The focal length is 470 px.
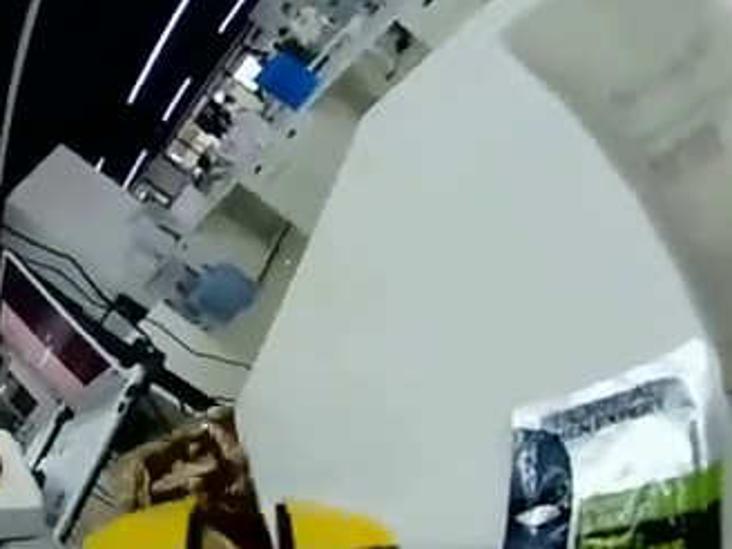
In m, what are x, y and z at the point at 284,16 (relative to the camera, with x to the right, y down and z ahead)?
(-0.755, -2.940, 4.716)

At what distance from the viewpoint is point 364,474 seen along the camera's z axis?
0.33m

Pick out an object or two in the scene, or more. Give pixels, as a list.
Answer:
- white tube (670, 99)

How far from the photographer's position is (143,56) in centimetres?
432.3

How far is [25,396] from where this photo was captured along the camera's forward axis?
1229 millimetres

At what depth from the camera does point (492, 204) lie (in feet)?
1.44

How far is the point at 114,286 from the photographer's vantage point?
11.955 ft

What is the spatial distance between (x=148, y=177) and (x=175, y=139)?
1.868 ft

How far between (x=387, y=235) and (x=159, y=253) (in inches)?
143.90

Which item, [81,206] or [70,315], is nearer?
[70,315]

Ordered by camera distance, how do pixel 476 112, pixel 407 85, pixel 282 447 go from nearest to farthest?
pixel 282 447 → pixel 476 112 → pixel 407 85

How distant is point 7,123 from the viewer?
2956 millimetres

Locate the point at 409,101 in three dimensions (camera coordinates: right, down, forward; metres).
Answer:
(0.100, -0.340, 0.892)

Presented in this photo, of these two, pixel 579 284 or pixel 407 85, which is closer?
pixel 579 284

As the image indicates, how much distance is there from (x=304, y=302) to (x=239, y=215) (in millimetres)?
3208

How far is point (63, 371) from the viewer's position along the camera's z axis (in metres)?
0.63

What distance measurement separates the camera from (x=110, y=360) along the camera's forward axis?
0.53 m

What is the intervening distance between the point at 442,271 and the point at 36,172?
461.9 cm
